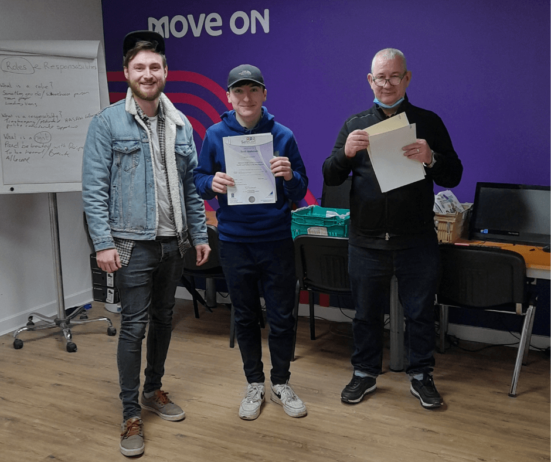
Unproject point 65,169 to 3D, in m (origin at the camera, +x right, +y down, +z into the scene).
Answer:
(-1.42, -0.41, 3.94)

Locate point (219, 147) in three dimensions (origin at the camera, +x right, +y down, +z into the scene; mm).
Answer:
(-250, -373, 2605)

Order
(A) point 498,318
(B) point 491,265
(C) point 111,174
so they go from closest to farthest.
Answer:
1. (C) point 111,174
2. (B) point 491,265
3. (A) point 498,318

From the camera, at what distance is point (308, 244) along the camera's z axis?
3.38 meters

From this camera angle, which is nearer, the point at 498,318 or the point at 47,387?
the point at 47,387

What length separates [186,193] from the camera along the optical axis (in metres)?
2.71

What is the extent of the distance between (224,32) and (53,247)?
2018 mm

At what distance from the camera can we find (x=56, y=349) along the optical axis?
3777 mm

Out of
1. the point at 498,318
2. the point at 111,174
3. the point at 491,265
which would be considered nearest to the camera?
the point at 111,174

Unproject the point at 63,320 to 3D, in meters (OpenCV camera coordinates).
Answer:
(-1.47, 0.62, 4.04)

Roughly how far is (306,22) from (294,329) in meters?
2.22

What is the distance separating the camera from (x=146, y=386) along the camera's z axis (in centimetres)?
286

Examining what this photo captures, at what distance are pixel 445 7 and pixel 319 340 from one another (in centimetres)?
228

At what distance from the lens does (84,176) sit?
2387 millimetres

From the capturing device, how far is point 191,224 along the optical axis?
2.75 m

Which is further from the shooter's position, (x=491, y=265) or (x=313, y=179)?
(x=313, y=179)

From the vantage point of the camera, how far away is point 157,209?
97.3 inches

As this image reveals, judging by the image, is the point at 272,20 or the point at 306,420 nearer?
the point at 306,420

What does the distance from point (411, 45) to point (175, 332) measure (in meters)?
2.50

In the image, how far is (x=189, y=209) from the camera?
107 inches

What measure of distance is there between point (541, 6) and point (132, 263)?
277cm

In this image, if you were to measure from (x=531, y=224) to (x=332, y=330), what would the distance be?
1.49 metres

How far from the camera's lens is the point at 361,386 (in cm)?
298
